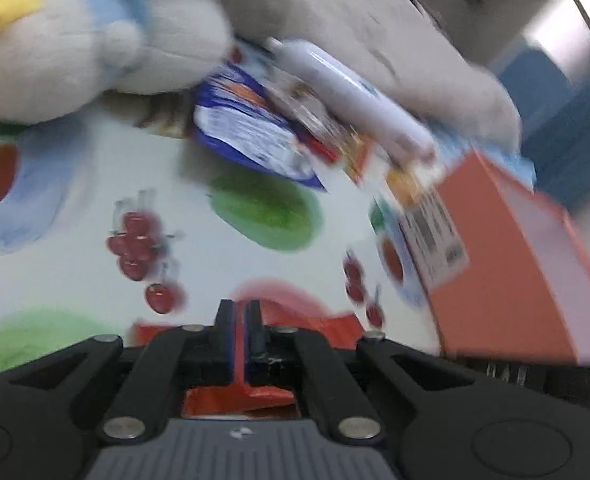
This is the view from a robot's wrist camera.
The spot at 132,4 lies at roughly 0.223 m from the camera.
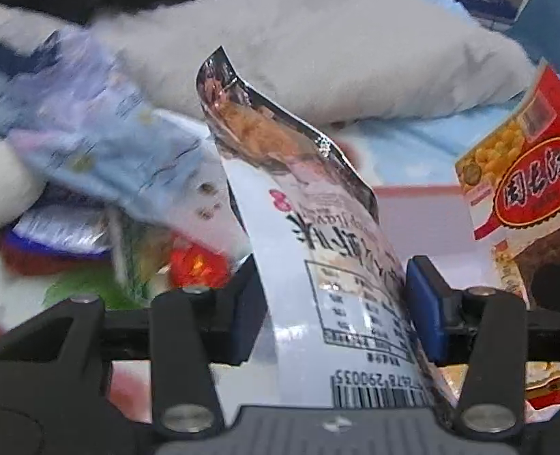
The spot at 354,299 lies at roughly 0.112 m from the camera.
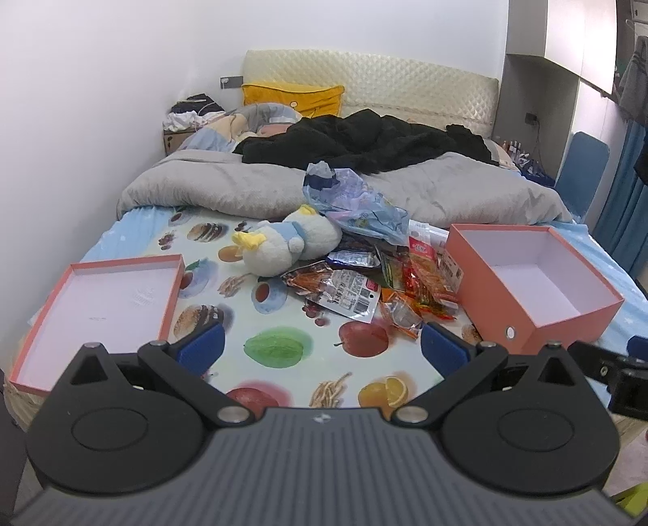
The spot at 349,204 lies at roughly 0.667 m from the camera.
